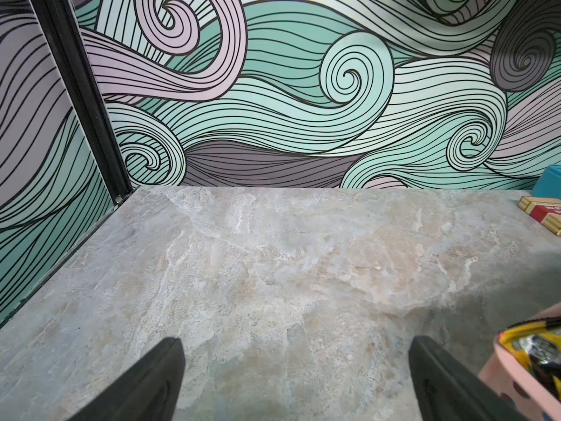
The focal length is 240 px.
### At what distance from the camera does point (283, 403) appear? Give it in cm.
18.1

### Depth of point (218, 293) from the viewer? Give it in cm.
26.4

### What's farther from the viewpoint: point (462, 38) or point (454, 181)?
point (454, 181)

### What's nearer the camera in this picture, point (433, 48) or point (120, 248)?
point (120, 248)

